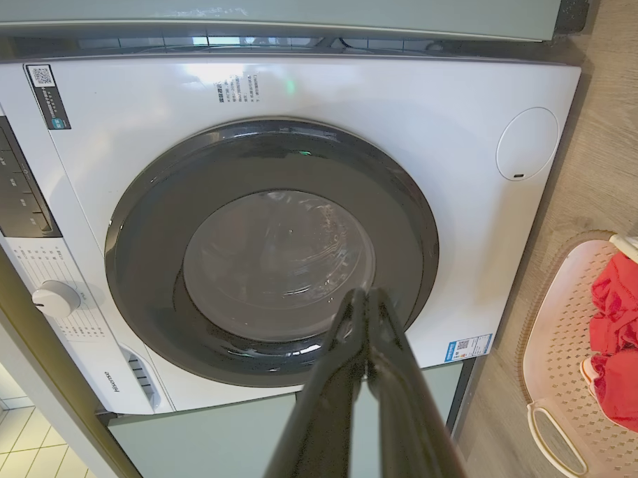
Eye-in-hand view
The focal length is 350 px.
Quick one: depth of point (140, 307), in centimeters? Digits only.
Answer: 53.0
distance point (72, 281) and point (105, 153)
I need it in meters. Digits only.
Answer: 0.208
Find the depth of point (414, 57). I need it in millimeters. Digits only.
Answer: 437
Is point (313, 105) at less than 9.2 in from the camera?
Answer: No
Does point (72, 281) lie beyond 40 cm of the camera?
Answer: Yes
